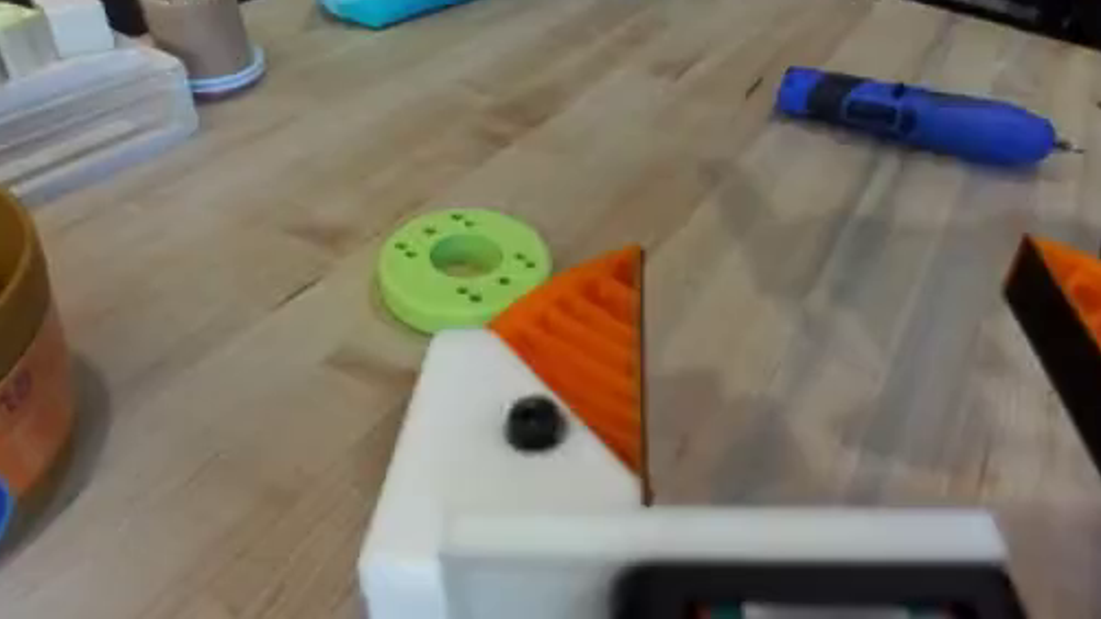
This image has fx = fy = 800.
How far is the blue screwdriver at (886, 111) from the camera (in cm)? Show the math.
Physical size ≈ 23.7 cm
Edge pixels: (780, 90), (1070, 148)
Apparent size = √((1070 − 780)² + (148 − 90)²) = 296 px
Depth = focal length × physical size / apparent size = 800 × 23.7 / 296 = 64.1 cm
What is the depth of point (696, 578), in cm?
9.6
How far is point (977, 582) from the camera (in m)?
0.09
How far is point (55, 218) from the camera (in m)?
0.44
